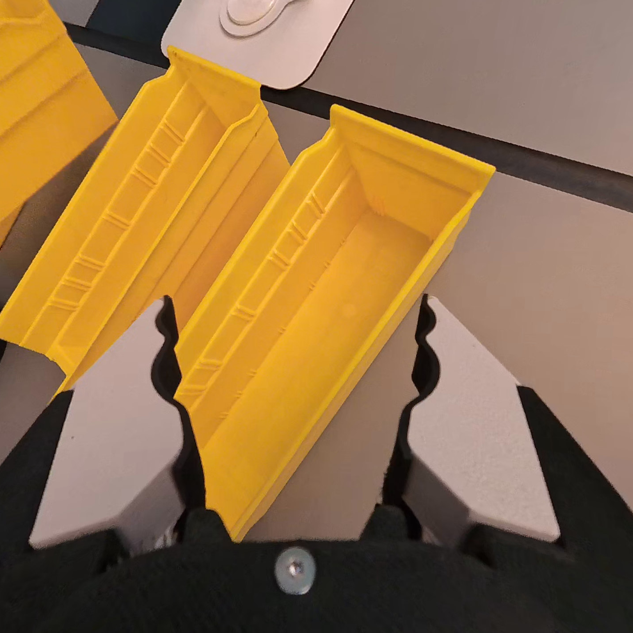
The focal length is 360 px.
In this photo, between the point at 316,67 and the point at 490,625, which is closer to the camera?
the point at 490,625

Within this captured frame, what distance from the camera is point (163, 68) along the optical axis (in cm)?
43.1

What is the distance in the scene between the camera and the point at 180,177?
0.339 metres

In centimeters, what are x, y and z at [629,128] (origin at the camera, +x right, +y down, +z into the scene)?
(21.8, -13.1, 26.4)

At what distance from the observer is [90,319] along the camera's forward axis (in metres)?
0.336

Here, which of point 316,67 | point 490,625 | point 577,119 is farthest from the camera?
point 316,67

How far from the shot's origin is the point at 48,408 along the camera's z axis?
0.079m

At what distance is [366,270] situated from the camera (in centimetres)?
30.1

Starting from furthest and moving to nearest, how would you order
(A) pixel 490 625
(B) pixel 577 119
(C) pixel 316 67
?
1. (C) pixel 316 67
2. (B) pixel 577 119
3. (A) pixel 490 625

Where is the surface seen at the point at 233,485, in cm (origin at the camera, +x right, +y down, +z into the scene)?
(-7.3, 14.6, 30.2)

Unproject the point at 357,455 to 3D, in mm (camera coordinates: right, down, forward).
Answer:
(30, 108, 278)

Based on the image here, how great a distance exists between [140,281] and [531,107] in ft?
1.065

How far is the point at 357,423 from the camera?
0.928 feet

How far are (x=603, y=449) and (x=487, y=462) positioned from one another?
0.227 metres

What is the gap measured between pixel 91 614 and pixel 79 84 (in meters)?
0.365

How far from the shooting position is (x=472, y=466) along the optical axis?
7.0cm

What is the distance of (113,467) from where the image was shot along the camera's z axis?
6.6 centimetres

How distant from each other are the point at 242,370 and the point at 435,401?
0.234m

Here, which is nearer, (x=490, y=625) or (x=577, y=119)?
(x=490, y=625)

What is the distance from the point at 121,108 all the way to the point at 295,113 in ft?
0.804

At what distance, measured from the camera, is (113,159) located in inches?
11.42

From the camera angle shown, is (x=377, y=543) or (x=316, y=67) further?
(x=316, y=67)

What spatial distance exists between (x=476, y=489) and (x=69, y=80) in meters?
0.373
